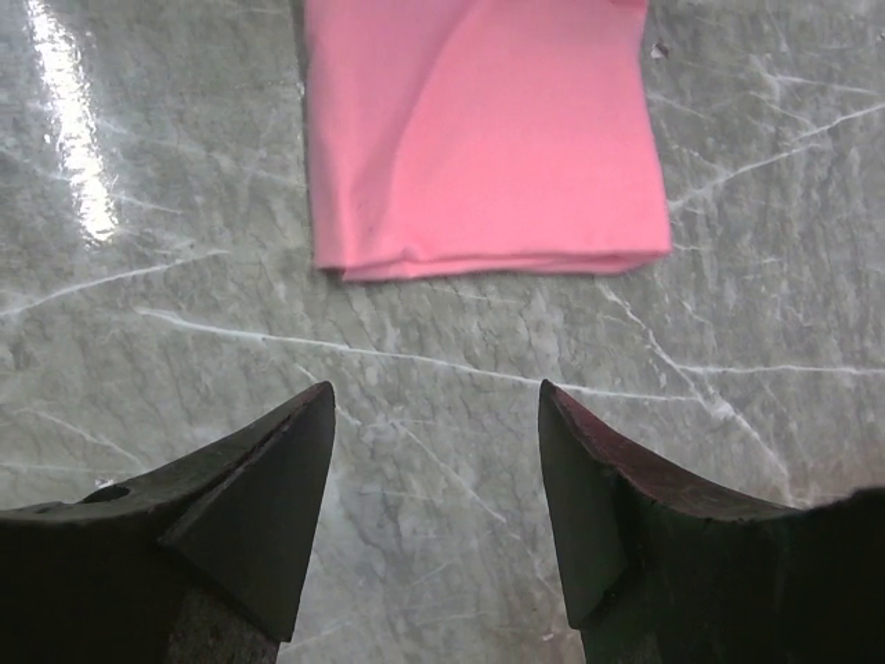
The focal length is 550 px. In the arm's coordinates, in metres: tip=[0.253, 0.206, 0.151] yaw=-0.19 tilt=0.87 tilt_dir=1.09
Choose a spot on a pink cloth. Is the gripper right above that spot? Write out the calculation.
Pink cloth: pixel (480, 139)
Going straight down, the gripper lands at: (359, 351)
Error right in the picture ≈ 0.060 m
Error up in the picture ≈ 0.109 m
Picture right, in the arm's axes = (cos(yaw), sin(yaw)) = (cos(-0.19), sin(-0.19)) = (0.982, -0.189)
Picture up, in the arm's axes = (-sin(yaw), cos(yaw)) = (0.189, 0.982)
Move = error right * picture right + error up * picture up = 0.060 * (0.982, -0.189) + 0.109 * (0.189, 0.982) = (0.080, 0.096) m
New position = tip + move = (0.253, 0.206) + (0.080, 0.096) = (0.333, 0.302) m
Distance to move = sqrt(0.080^2 + 0.096^2) = 0.125 m
Lined up (within 0.02 m)? 0.125 >= 0.02, so no
